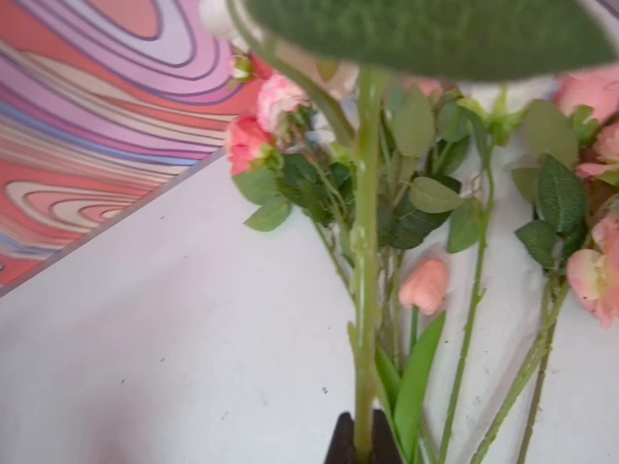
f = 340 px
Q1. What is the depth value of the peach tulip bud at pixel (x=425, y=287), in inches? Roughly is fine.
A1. That's 10 in.

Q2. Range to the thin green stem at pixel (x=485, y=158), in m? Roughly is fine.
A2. Depth: 0.30 m.

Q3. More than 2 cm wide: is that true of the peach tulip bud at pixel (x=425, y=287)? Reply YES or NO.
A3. YES

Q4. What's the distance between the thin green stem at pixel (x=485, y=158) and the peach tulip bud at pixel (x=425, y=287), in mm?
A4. About 125 mm apart.

